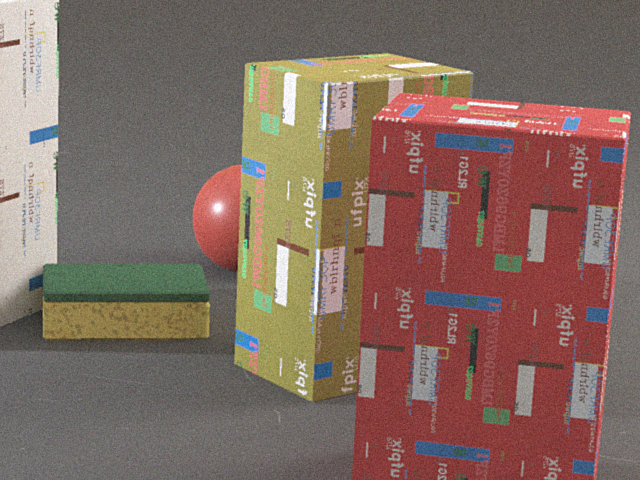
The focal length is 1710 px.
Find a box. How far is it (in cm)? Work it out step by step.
Location: (487, 289)
Edges: (363, 285), (612, 305)
Span in the image = sqrt((612 - 363)^2 + (305 - 285)^2) = 250 px
Physical span ≈ 9.9 cm
Depth = focal length * physical span / span in the image = 1710 * 9.9 / 250 = 67.7 cm
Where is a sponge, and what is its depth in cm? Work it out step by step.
Location: (125, 302)
Edges: (43, 302), (208, 302)
Span in the image = 208 - 43 = 165 px
Physical span ≈ 8.6 cm
Depth = focal length * physical span / span in the image = 1710 * 8.6 / 165 = 89.1 cm
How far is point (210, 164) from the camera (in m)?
1.336
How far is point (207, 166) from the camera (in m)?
1.328
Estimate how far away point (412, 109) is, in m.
0.691
